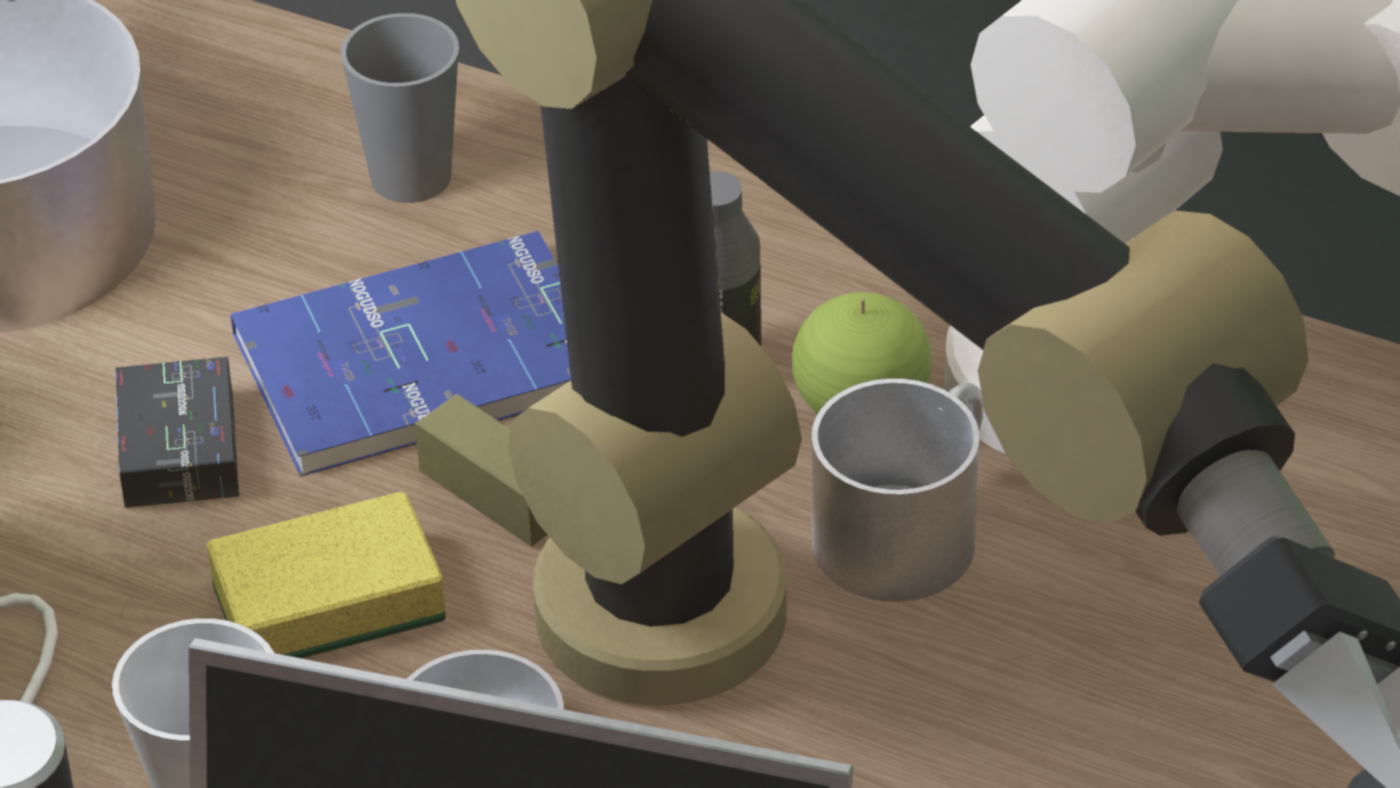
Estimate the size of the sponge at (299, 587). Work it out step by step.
Actual size ≈ 11.8 cm
Edges: (221, 608), (432, 554)
Apparent size = √((432 − 221)² + (608 − 554)²) = 218 px
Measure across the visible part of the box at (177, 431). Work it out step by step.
Actual size ≈ 6.5 cm
Edges: (118, 437), (234, 426)
Apparent size = √((234 − 118)² + (437 − 426)²) = 117 px
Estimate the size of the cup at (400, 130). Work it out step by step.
Actual size ≈ 11.5 cm
Edges: (400, 13), (400, 202)
Apparent size = 202 − 13 = 189 px
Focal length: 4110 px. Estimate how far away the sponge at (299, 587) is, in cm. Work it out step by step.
Depth = focal length × actual size / apparent size = 4110 × 11.8 / 218 = 222.5 cm
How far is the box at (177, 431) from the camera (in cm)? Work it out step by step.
Depth = focal length × actual size / apparent size = 4110 × 6.5 / 117 = 228.3 cm
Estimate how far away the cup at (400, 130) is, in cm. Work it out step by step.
Depth = focal length × actual size / apparent size = 4110 × 11.5 / 189 = 250.1 cm
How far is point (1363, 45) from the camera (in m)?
2.19
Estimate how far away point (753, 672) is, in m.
2.22
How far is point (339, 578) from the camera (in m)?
2.23
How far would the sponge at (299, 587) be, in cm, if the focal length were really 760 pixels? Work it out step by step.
Depth = focal length × actual size / apparent size = 760 × 11.8 / 218 = 41.1 cm
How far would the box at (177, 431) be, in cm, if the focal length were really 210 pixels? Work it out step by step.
Depth = focal length × actual size / apparent size = 210 × 6.5 / 117 = 11.7 cm
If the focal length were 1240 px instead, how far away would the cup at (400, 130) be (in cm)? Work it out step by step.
Depth = focal length × actual size / apparent size = 1240 × 11.5 / 189 = 75.4 cm
